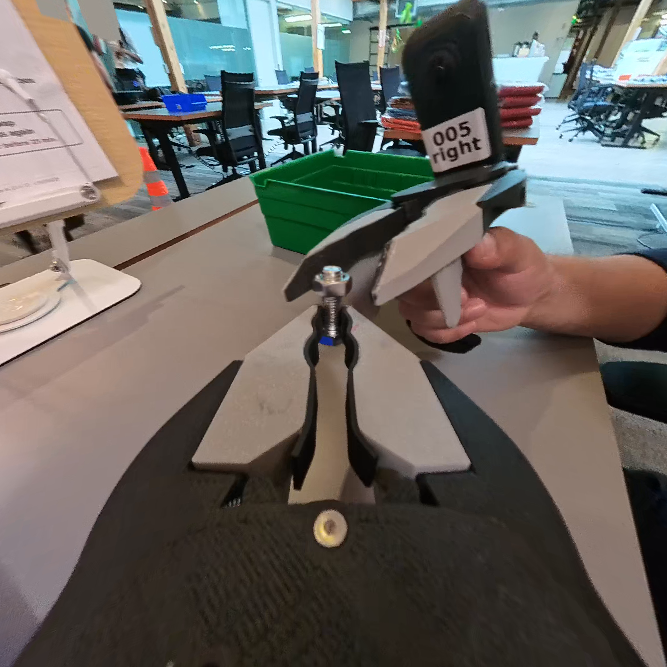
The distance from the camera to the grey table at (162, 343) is 29 centimeters.
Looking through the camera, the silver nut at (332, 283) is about 12 centimeters away.
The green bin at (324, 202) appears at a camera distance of 34 centimeters.
